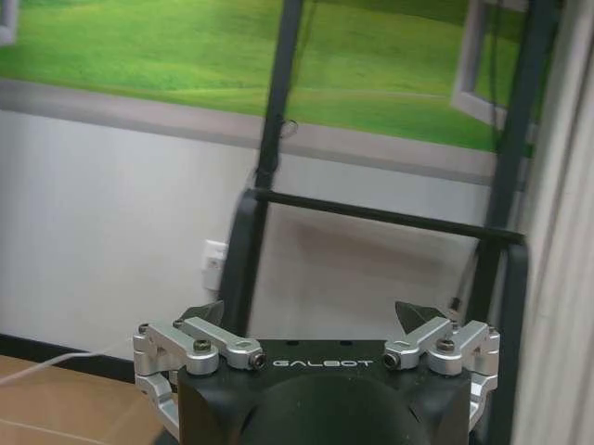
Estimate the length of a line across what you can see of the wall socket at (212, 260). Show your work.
True size: about 12.3 cm
Edge pixels: (207, 288), (217, 242)
Apparent size = sqrt((217 - 207)^2 + (288 - 242)^2) = 47 px
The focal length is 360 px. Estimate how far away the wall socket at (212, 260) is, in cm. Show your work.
Depth = focal length * true size / apparent size = 360 * 12.3 / 47 = 94.2 cm
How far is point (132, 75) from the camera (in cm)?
95.8
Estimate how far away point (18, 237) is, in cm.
101.1
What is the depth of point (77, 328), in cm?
100.9
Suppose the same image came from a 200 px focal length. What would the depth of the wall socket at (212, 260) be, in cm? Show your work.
Depth = focal length * true size / apparent size = 200 * 12.3 / 47 = 52.3 cm
